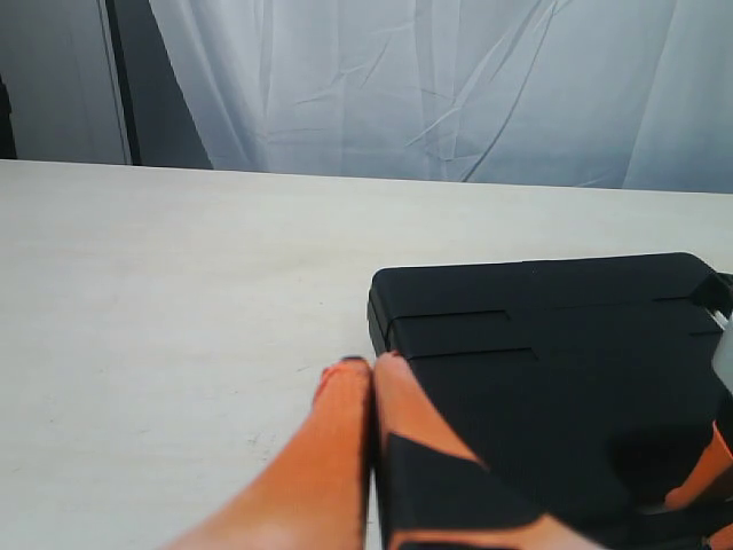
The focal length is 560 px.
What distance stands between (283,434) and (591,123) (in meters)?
0.572

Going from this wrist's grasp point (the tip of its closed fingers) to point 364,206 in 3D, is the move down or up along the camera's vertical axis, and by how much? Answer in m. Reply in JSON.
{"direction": "up", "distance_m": 0.078}

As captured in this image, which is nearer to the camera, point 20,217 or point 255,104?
point 20,217

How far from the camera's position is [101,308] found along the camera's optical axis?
435 millimetres

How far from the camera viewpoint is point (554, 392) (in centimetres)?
30.9

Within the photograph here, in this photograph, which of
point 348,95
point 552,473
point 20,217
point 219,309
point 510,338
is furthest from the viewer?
point 348,95

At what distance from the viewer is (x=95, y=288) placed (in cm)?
45.8

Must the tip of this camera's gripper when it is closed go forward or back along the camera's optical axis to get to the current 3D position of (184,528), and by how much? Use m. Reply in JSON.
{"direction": "forward", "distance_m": 0.167}

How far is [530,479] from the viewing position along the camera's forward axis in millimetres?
257

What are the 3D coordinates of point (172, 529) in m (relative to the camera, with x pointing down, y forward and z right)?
(0.140, 0.285, -0.097)

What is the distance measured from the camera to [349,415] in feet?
0.296

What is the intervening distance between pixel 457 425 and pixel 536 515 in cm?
22.6

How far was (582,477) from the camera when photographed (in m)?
0.265

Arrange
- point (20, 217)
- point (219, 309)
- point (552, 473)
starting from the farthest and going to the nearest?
point (20, 217) → point (219, 309) → point (552, 473)

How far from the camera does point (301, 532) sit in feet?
0.198

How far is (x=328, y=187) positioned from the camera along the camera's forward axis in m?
0.656

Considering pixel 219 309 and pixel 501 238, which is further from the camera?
pixel 501 238

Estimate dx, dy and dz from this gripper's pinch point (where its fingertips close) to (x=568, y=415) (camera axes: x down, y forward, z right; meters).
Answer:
(0.052, 0.167, 0.101)

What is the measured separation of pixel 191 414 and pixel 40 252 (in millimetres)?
251

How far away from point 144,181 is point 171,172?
3.5cm

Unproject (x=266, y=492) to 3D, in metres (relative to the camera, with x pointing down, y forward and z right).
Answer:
(0.030, 0.070, -0.012)

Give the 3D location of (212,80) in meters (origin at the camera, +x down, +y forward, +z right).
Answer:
(-0.206, 0.696, -0.188)

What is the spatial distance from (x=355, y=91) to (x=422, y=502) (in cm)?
67.0

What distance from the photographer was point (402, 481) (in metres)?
0.072

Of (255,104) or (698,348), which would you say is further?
(255,104)

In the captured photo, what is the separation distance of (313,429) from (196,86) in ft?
2.259

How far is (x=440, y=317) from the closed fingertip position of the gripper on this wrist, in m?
0.246
